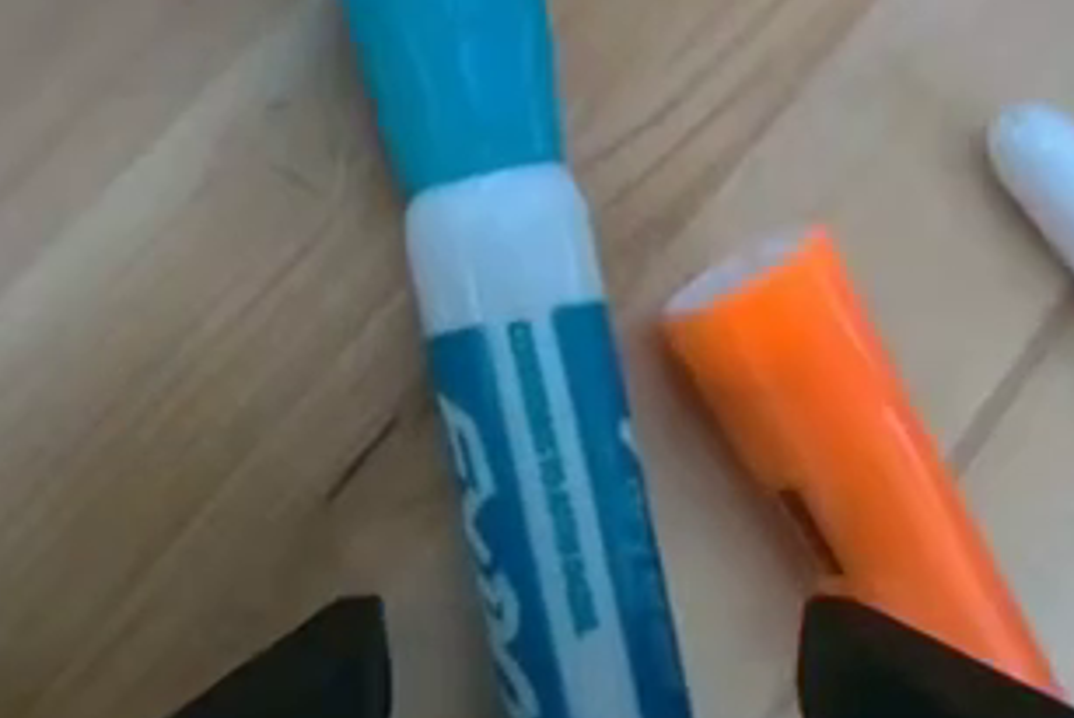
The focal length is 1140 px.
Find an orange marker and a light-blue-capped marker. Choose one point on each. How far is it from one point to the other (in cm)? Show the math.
Orange marker: at (841, 467), depth ≈ 11.0 cm
Light-blue-capped marker: at (543, 551), depth ≈ 9.5 cm
Offset in the image plane ≈ 3.0 cm
Depth offset = 11.0 − 9.5 = 1.5 cm
Total distance = √(offset in the image plane² + depth offset²) = √(3.0² + 1.5²) = 3.4 cm
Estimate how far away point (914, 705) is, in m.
0.08
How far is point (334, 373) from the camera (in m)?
0.10
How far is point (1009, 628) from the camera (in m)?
0.12
